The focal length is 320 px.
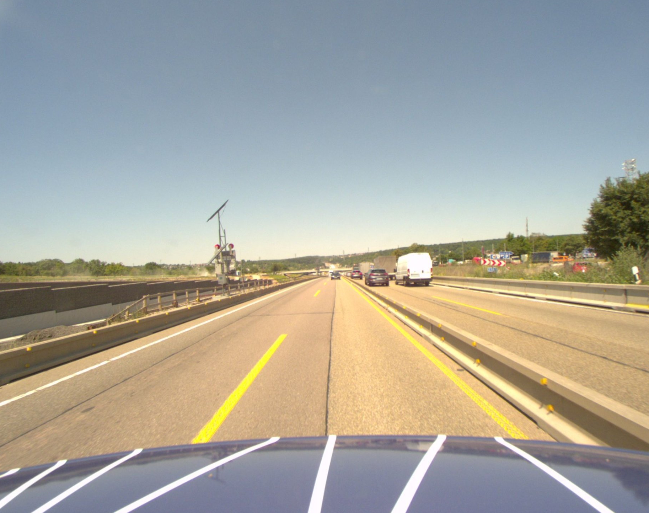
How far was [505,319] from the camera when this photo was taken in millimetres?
9731

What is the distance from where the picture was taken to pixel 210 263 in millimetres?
19525

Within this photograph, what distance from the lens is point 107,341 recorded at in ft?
24.8

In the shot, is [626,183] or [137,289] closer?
[626,183]

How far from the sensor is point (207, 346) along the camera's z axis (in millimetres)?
7509

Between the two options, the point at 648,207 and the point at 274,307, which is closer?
the point at 274,307

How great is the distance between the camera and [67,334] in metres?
18.5

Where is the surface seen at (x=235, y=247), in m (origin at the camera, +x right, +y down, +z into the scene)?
(-5.77, -0.55, 21.28)

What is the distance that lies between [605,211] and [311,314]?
100 ft

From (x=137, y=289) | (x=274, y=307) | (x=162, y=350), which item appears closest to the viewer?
(x=162, y=350)

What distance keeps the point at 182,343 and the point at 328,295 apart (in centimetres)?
1323

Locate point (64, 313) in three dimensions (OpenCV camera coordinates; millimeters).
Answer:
(-33726, 7479, 42619)

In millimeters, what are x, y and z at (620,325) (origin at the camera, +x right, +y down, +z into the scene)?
(7834, 1813, 8243)

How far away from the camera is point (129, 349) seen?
7.88 m

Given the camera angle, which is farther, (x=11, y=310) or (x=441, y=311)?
(x=11, y=310)

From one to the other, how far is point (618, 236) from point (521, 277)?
19.5 meters

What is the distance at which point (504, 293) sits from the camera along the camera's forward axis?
16764 millimetres

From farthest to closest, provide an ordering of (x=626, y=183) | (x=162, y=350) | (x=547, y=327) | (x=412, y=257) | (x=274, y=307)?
(x=626, y=183), (x=412, y=257), (x=274, y=307), (x=547, y=327), (x=162, y=350)

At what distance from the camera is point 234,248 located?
21176 millimetres

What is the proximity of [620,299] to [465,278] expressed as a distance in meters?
12.2

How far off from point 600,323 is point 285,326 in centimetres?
890

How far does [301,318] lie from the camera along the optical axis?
37.3ft

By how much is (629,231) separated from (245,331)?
3450 cm
